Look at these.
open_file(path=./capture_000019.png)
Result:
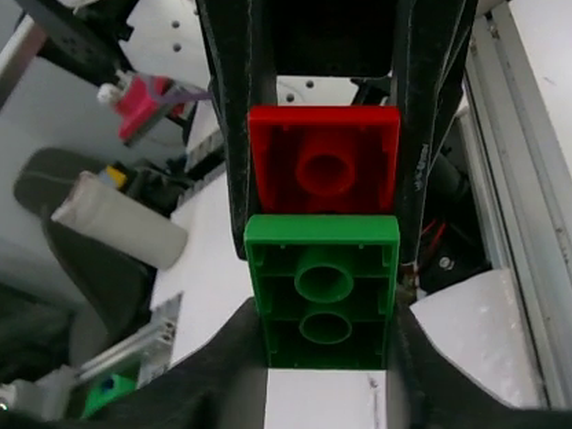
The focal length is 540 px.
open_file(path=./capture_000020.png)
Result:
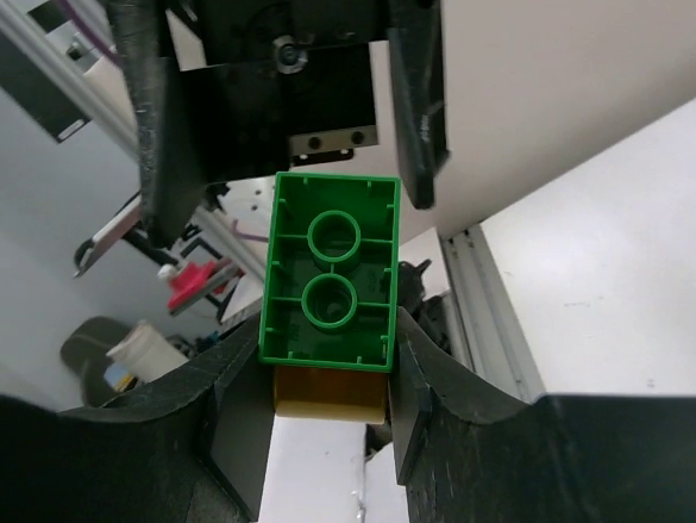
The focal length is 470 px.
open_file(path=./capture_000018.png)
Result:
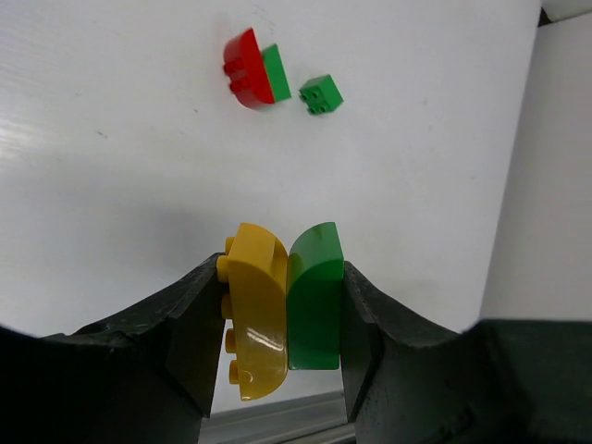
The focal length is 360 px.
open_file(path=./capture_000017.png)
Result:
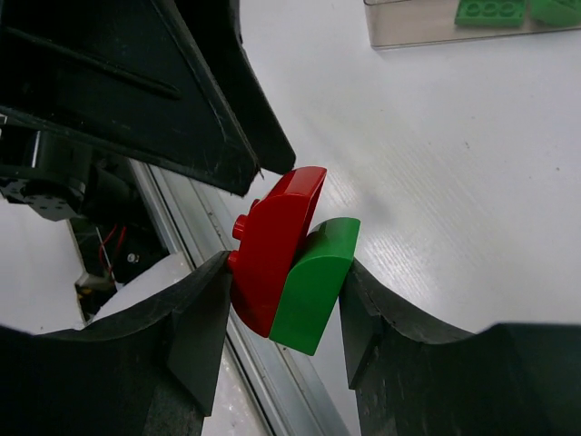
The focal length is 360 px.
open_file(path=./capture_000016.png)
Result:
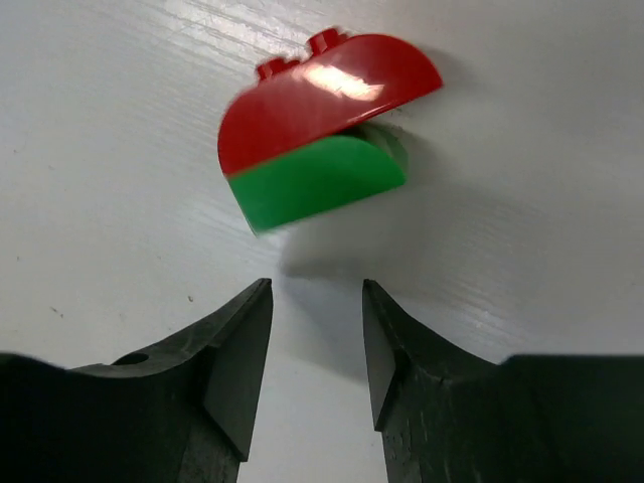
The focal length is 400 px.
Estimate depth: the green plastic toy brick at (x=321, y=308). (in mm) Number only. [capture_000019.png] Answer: 130
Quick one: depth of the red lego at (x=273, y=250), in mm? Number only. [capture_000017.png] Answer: 122
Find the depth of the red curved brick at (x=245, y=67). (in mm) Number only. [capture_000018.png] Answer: 299
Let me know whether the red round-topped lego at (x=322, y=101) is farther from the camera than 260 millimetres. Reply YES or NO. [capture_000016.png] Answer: NO.
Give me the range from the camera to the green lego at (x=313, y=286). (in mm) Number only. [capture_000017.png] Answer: 125
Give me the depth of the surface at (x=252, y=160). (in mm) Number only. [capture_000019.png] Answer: 125
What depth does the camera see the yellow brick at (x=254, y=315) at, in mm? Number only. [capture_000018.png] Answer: 127
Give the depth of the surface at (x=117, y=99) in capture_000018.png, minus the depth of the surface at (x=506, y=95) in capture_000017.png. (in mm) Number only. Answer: -75
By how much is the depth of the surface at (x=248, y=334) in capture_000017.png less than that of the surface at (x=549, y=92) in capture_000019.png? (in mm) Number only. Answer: 134
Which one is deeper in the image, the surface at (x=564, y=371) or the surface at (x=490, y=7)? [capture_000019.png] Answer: surface at (x=490, y=7)
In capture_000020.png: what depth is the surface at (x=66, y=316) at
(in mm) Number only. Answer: 2632
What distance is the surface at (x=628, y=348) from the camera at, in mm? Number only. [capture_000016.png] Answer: 143
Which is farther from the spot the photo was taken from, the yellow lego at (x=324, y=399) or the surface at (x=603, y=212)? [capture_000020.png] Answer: surface at (x=603, y=212)
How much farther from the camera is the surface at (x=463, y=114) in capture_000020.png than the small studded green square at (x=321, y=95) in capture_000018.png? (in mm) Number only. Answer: 360
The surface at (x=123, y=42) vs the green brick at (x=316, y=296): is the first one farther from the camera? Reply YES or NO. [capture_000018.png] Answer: YES.
